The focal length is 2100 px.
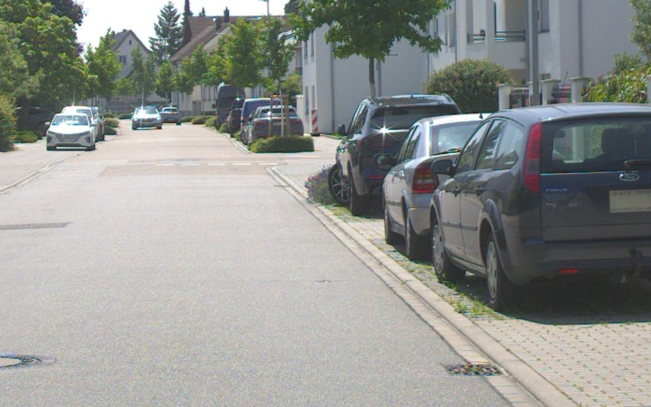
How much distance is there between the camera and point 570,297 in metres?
15.4

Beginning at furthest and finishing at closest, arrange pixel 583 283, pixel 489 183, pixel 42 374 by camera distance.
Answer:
pixel 489 183
pixel 583 283
pixel 42 374

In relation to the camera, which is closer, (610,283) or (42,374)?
(42,374)

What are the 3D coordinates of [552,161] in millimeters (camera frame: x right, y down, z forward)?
(1609, -296, 14949)

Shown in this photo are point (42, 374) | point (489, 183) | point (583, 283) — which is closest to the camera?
point (42, 374)

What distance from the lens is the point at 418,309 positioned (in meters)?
17.0

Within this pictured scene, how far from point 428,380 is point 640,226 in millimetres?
2907

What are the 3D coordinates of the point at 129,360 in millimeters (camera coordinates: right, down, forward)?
(-1240, 985, 13264)

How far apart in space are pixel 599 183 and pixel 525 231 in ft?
2.01

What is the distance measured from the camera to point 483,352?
550 inches

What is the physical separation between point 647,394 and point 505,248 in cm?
436

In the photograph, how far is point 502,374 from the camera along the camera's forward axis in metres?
12.9

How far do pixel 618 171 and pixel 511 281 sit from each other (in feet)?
5.90

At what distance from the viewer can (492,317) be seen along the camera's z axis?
15.9 metres

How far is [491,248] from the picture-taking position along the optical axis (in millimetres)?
16072

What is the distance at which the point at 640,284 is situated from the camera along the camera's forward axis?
1469cm

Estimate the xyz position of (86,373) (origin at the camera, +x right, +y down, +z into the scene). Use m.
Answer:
(-1.44, 1.02, 12.62)

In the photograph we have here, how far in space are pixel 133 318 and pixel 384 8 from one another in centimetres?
1959

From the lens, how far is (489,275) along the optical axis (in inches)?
649

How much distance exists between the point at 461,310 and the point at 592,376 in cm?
421

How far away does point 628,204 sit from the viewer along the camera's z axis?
14717 mm
